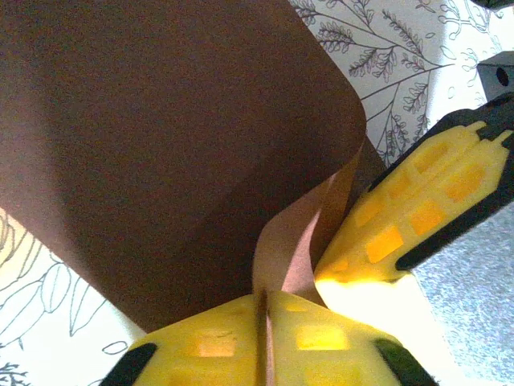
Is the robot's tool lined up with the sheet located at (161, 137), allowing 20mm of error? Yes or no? No.
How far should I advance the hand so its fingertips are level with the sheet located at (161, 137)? 11mm.
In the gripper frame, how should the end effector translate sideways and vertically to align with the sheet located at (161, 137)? 28mm left, 49mm up.
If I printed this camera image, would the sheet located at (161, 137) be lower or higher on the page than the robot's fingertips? Higher.
